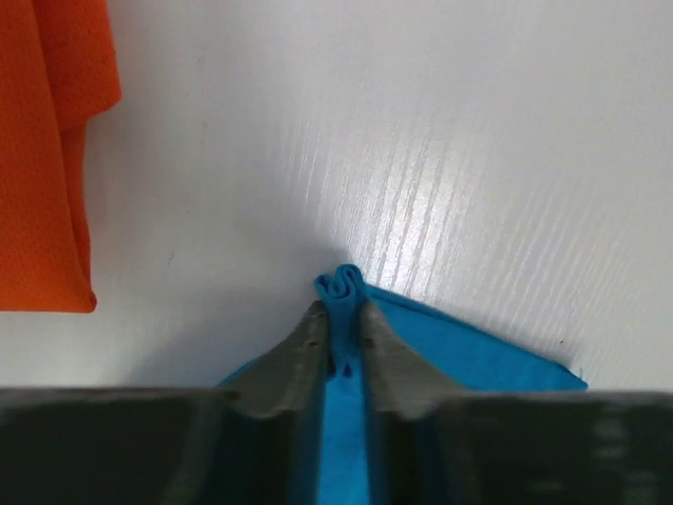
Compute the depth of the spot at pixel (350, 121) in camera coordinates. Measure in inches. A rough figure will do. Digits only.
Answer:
5
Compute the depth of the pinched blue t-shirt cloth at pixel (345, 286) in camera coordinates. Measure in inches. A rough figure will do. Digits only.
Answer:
6
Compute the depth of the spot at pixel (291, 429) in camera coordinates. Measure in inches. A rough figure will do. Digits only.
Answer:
2
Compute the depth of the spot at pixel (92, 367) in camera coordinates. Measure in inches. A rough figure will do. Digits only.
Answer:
6
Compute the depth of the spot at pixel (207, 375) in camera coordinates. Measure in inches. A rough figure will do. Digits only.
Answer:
6
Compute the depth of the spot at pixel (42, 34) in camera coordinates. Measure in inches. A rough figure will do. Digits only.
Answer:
4
